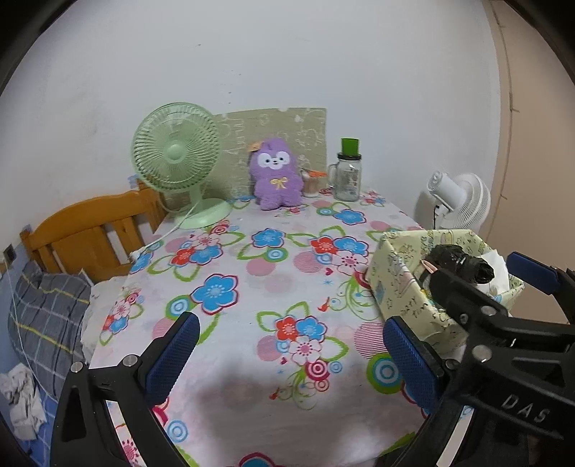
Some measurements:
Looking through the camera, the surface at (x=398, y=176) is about 77 cm away.
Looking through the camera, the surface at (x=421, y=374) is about 7 cm away.
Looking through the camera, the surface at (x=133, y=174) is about 57 cm away.
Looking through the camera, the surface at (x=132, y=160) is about 38 cm away.
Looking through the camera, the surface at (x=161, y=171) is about 41 cm away.
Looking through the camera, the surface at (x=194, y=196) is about 55 cm away.
